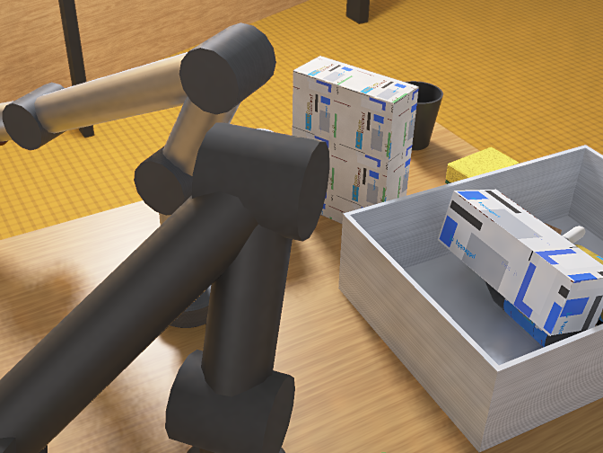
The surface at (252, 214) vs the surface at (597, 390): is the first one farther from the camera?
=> no
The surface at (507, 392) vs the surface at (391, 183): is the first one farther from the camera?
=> no
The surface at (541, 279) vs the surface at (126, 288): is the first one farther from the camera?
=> yes
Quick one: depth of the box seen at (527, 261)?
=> around 89 centimetres
